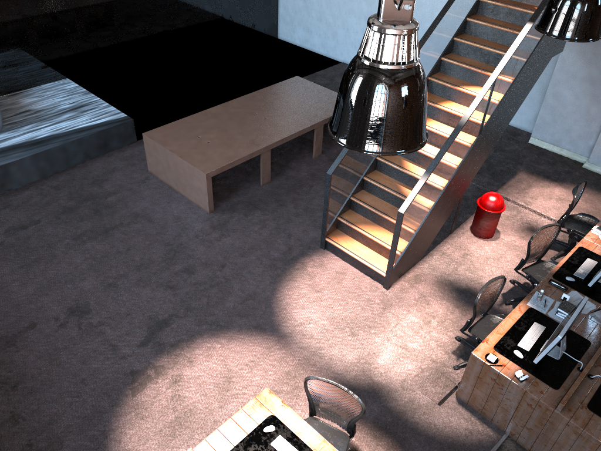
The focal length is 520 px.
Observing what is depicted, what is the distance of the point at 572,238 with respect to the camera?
7414 mm

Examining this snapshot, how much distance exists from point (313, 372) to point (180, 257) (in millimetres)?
2590

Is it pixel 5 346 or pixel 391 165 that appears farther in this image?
pixel 391 165

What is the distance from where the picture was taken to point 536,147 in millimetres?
10151

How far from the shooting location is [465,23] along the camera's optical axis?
7540mm

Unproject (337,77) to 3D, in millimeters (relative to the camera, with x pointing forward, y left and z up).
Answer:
(12459, -878, 3547)

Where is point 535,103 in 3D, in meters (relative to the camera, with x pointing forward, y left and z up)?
(10.29, -4.65, 2.42)

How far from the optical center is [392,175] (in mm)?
7414

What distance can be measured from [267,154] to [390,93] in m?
6.50

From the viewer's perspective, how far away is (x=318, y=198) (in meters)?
8.51

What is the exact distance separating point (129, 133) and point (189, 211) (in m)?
2.44

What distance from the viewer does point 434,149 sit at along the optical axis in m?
7.21

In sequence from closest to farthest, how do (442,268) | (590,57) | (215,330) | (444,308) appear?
(215,330) < (444,308) < (442,268) < (590,57)

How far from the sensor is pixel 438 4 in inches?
426

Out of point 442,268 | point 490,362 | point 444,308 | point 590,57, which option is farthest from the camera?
point 590,57

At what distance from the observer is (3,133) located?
882cm

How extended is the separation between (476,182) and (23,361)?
7.34m

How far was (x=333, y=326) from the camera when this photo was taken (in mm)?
6392

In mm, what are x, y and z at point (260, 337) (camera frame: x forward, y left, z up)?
(6202, 479, -1339)

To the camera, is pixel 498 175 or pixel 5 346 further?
pixel 498 175

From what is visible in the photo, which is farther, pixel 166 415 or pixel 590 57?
pixel 590 57

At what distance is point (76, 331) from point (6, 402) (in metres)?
1.04

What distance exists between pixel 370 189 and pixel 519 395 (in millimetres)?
3445
